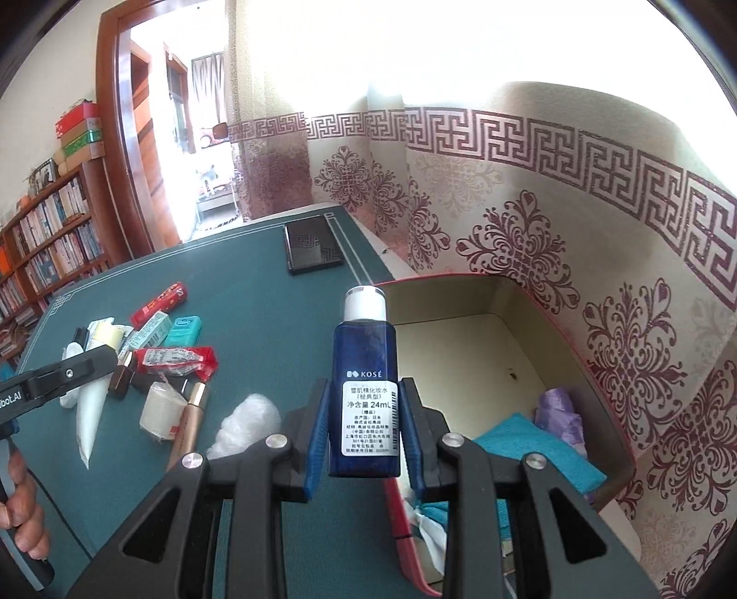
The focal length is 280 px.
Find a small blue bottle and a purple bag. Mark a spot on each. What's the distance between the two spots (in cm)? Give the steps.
Small blue bottle: at (366, 392), depth ≈ 10.8 cm
Purple bag: at (560, 415), depth ≈ 17.8 cm
Gap across the image ≈ 16.5 cm
Depth gap = 17.8 - 10.8 = 7.0 cm
Total distance = √(gap across the image² + depth gap²) = √(16.5² + 7.0²) = 17.9 cm
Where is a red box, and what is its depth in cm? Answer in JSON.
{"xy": [461, 350], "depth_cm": 27.2}
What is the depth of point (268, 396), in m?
0.239
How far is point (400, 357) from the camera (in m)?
0.266
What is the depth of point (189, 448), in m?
0.187
